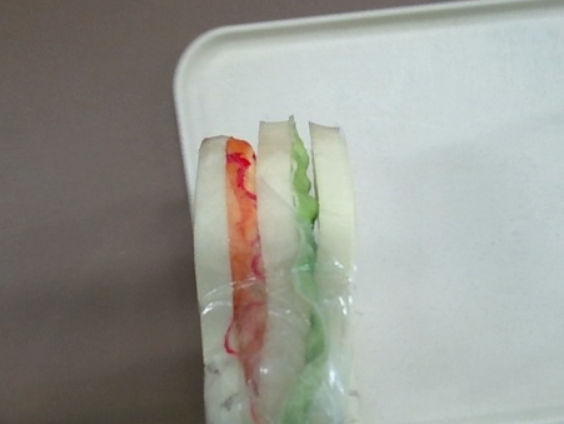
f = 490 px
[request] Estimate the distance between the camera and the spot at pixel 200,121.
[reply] 29 cm
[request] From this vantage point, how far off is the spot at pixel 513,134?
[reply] 28 cm
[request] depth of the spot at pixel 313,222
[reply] 14 cm
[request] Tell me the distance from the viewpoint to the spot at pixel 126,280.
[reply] 31 cm
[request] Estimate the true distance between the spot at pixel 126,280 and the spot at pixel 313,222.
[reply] 20 cm
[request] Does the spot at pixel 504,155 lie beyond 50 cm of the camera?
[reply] no
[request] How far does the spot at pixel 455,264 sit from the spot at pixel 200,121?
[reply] 18 cm
